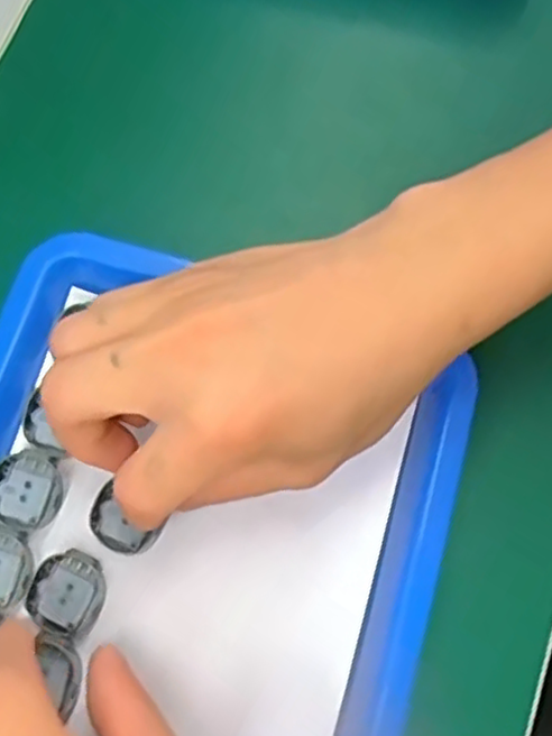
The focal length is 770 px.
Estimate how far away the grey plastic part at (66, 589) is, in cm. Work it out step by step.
Edges: (81, 551), (50, 631)
Actual size: about 3.1 cm
Apparent size = sqrt((81 - 50)^2 + (631 - 551)^2) = 86 px
Distance from the camera = focal length * actual size / apparent size = 770 * 3.1 / 86 = 27.8 cm
